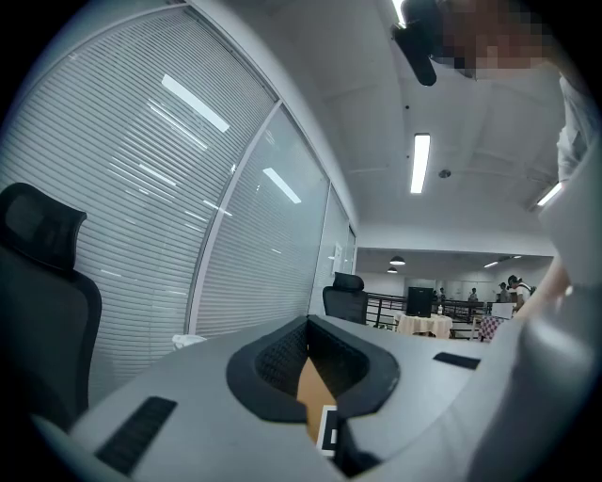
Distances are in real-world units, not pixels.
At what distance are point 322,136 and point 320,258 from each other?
1.523m

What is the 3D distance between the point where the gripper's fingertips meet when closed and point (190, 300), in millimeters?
643

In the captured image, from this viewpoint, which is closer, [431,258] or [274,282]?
[274,282]

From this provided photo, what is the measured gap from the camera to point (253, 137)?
0.713 meters

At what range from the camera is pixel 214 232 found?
22.86 inches

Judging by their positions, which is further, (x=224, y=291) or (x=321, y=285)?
(x=321, y=285)

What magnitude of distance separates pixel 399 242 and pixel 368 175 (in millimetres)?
1714

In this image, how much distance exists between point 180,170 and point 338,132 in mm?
2538

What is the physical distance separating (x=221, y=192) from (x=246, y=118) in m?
0.509

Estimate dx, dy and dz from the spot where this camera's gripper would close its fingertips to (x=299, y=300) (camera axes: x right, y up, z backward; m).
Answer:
(-0.039, -0.475, -1.103)

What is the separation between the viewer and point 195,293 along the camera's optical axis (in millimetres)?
498

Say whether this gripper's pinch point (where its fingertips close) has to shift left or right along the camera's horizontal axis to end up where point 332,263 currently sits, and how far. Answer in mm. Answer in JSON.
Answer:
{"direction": "right", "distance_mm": 388}

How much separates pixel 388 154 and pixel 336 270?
95.55 inches

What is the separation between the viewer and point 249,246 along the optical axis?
76.4 cm

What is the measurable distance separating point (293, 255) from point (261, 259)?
0.339 m

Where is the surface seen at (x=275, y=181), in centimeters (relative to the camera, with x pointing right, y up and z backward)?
(-19.0, 41.2, -91.1)

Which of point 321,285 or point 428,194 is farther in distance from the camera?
point 428,194

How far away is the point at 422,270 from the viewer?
217.56 inches

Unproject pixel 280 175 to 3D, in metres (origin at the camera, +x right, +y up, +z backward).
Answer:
(-0.159, 0.474, -0.952)

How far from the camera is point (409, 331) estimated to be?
158.5 cm

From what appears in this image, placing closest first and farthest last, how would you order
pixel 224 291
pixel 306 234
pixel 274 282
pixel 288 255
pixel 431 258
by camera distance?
pixel 224 291, pixel 274 282, pixel 288 255, pixel 306 234, pixel 431 258

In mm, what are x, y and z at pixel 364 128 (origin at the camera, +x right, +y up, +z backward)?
(1038, 1920, -1914)

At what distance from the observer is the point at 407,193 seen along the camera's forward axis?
3.004m

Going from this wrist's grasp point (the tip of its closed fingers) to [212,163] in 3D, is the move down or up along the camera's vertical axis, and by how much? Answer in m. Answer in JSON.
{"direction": "up", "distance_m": 0.416}

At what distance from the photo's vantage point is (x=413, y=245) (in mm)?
2804

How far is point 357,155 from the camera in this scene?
2.474 m

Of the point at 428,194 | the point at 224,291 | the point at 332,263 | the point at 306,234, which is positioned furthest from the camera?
the point at 428,194
